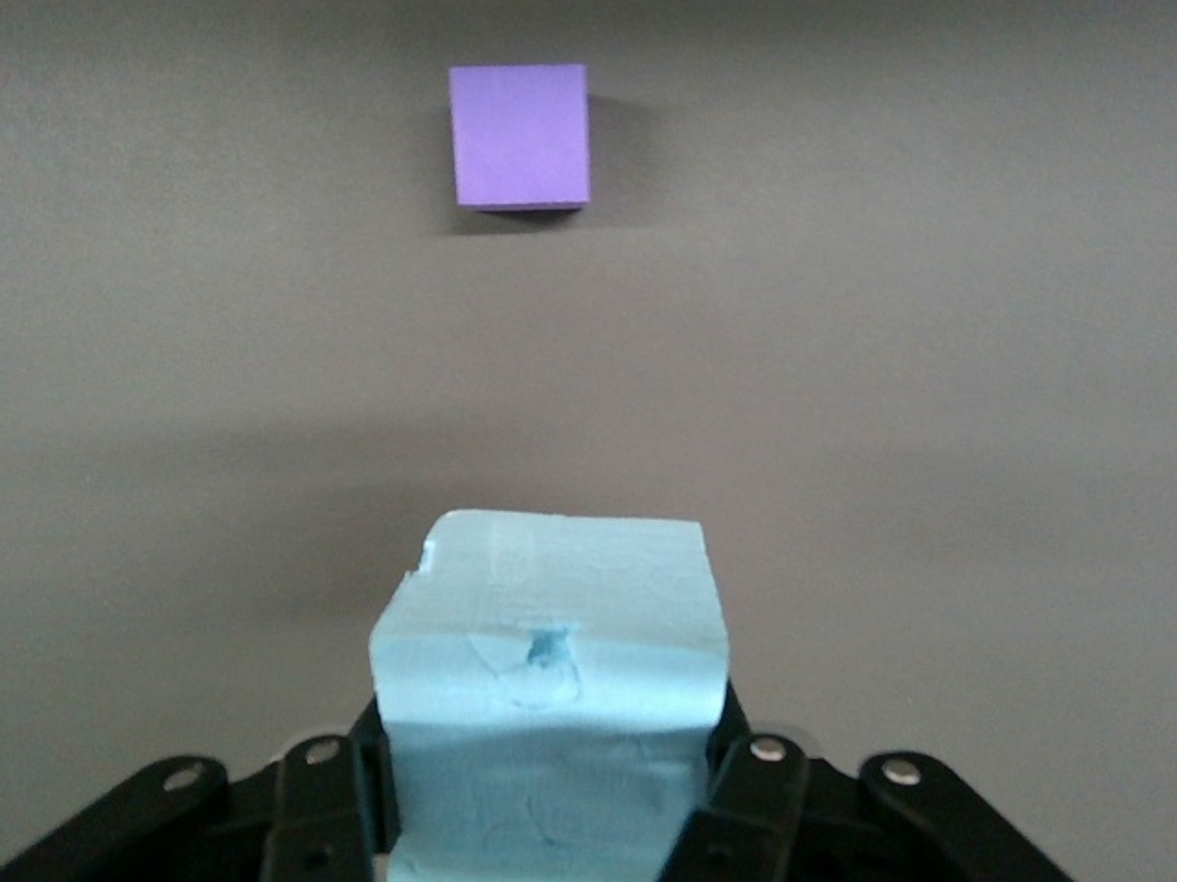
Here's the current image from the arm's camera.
<question>Can you tell whether the purple block near column 521, row 118 is broader than 0.04 meters? (yes/no)</question>
<answer>Yes</answer>
<question>i need the depth for the purple block near column 521, row 118
(in m) Use a full sentence.</question>
<answer>As far as I can tell, the purple block near column 521, row 118 is 0.325 meters from the camera.</answer>
<question>Say the depth of the light blue block near column 548, row 651. (in m) Use a full sentence.</question>
<answer>The range from the camera to the light blue block near column 548, row 651 is 0.127 meters.</answer>
